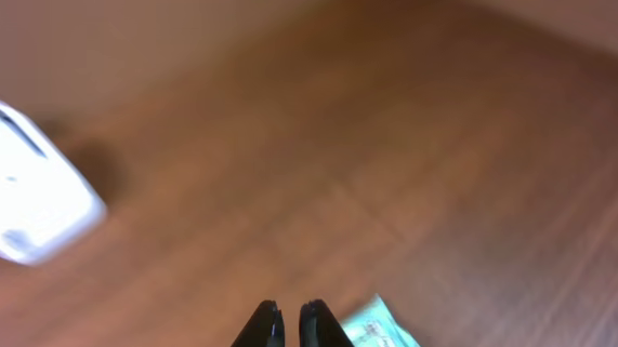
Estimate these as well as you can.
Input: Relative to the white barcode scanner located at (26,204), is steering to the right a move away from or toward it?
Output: away from
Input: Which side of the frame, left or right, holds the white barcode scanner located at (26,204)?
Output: left
